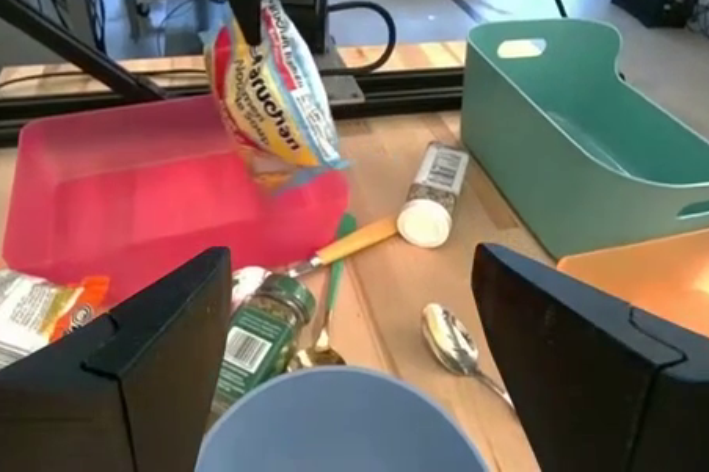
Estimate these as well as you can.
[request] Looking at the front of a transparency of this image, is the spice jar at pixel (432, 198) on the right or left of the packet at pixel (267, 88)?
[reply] right
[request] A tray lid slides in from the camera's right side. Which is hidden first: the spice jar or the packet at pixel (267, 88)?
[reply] the spice jar
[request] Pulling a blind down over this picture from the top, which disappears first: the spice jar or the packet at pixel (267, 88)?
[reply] the packet
